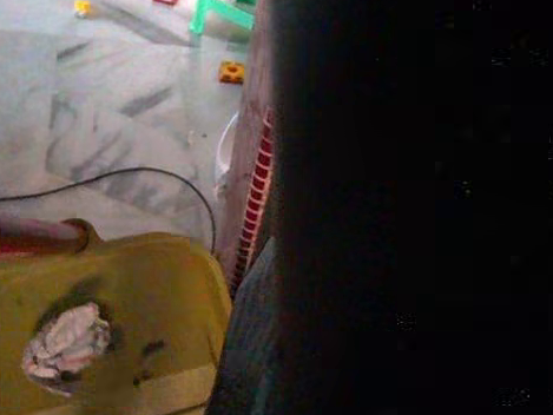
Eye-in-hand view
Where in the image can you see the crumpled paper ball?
(x=66, y=342)

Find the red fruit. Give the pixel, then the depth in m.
This image doesn't seem to have a red fruit in it.

